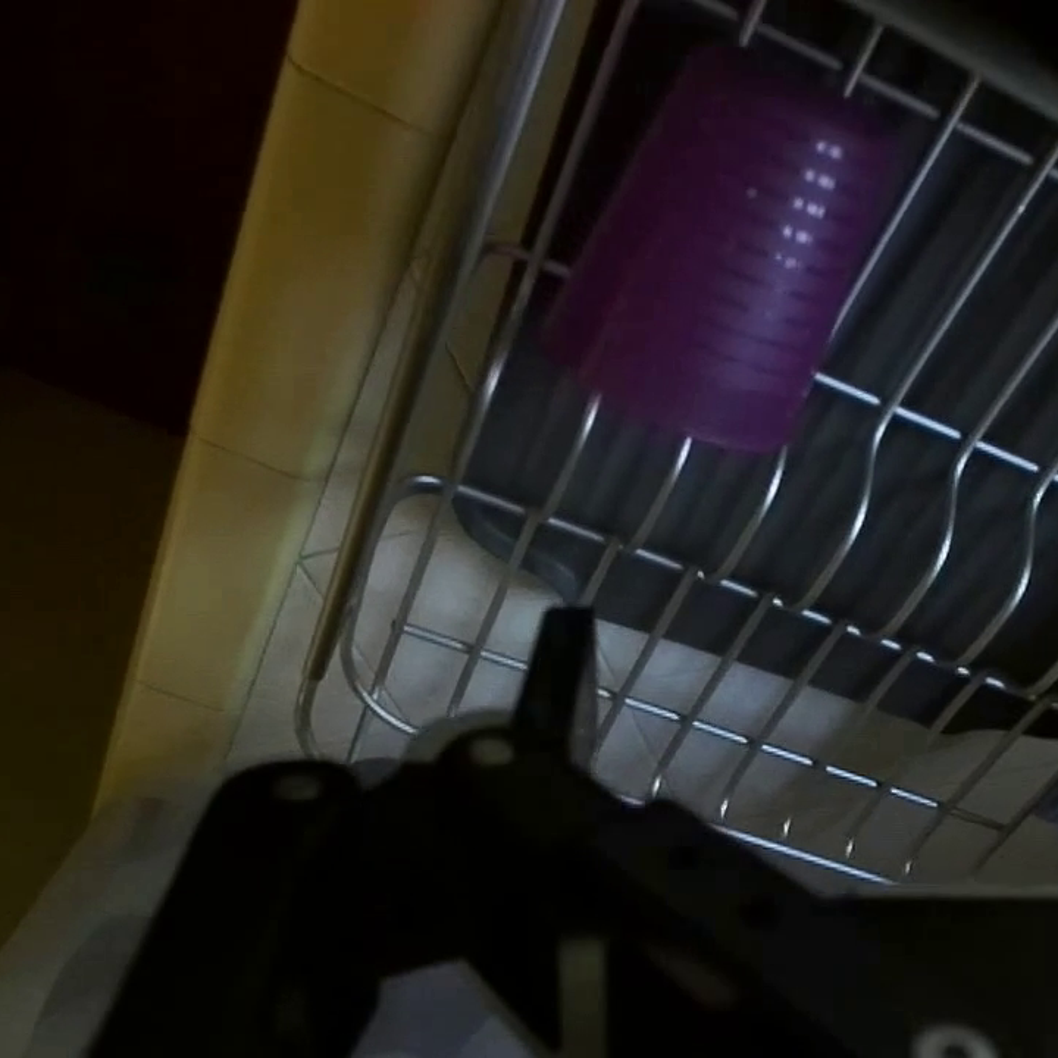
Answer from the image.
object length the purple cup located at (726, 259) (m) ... 0.108
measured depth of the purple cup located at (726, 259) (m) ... 0.293
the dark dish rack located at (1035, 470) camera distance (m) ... 0.367
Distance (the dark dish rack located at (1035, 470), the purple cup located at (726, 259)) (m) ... 0.142
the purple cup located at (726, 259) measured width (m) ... 0.074
